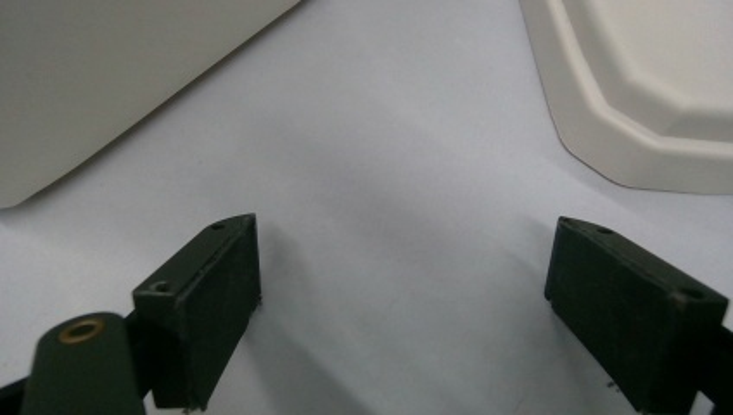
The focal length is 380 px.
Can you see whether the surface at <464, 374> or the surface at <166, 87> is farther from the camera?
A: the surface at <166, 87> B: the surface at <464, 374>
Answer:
A
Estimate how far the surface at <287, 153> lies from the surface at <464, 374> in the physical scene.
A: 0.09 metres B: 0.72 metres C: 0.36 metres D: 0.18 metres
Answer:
A
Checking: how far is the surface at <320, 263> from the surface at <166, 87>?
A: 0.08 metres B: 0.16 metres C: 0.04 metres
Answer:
A
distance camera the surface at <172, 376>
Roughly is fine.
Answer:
0.06 metres
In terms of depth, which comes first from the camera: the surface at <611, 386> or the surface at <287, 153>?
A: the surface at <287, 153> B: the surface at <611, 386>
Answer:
B
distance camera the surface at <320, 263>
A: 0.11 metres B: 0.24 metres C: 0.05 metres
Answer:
A
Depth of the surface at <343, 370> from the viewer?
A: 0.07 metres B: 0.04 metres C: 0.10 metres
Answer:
C
